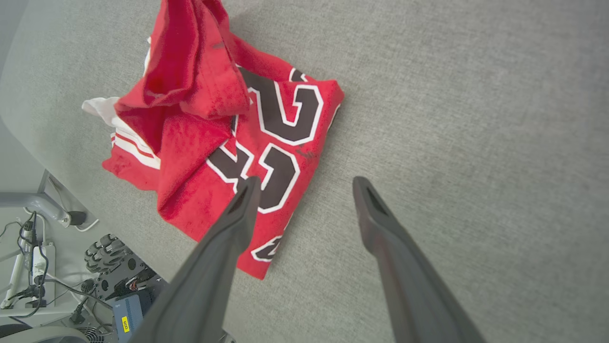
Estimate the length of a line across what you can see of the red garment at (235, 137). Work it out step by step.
Actual span ~ 13.1 cm
Opposite edges: (133, 88), (312, 175)
Span in the image = sqrt((312 - 133)**2 + (175 - 88)**2) = 199 px
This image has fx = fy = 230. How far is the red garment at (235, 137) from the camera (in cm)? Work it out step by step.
Distance = focal length * actual span / span in the image = 230 * 13.1 / 199 = 15.1 cm
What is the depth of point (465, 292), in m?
0.140
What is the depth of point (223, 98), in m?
0.140
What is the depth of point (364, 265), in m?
0.160
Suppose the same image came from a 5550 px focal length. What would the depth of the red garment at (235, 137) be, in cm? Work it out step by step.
Distance = focal length * actual span / span in the image = 5550 * 13.1 / 199 = 365.4 cm
